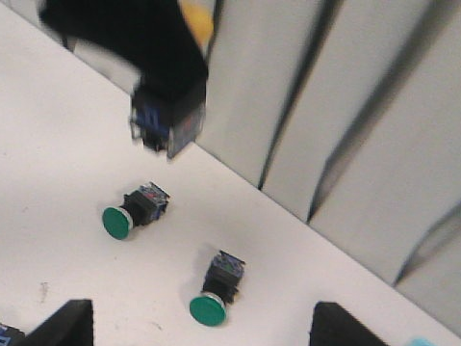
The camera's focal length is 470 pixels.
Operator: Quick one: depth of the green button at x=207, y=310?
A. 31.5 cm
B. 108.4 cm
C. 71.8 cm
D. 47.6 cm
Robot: D. 47.6 cm
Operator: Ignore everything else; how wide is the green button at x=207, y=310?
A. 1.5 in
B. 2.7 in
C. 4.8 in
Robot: A. 1.5 in
